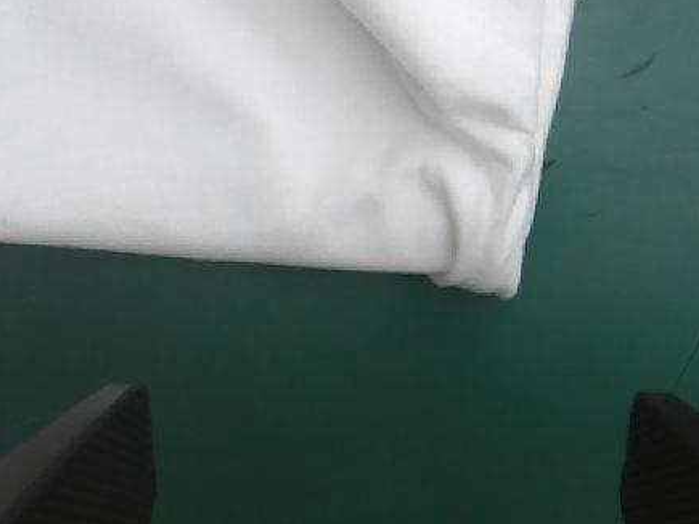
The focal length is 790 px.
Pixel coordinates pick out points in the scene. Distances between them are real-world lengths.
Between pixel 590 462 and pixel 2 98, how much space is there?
0.607 feet

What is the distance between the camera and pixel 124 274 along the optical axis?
21.8 cm

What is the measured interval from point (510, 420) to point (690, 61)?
10.6cm

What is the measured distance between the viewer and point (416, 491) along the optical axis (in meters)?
0.230

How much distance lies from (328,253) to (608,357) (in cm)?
8.2

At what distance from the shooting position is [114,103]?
20.2 cm

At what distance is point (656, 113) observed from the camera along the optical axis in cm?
19.9

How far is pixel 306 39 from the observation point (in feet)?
0.642

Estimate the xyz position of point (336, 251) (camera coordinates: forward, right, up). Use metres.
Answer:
(0.208, -0.003, 0.003)

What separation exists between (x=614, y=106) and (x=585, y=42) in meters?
0.018

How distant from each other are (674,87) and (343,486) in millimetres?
141

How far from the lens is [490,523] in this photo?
232mm

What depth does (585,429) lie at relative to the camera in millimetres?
223

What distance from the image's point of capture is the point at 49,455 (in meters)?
0.097

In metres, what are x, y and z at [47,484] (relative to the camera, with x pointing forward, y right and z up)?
(0.091, -0.033, -0.025)

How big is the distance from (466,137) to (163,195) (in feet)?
0.262

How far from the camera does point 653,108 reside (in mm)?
198

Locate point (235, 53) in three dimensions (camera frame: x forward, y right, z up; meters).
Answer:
(0.197, -0.028, 0.052)
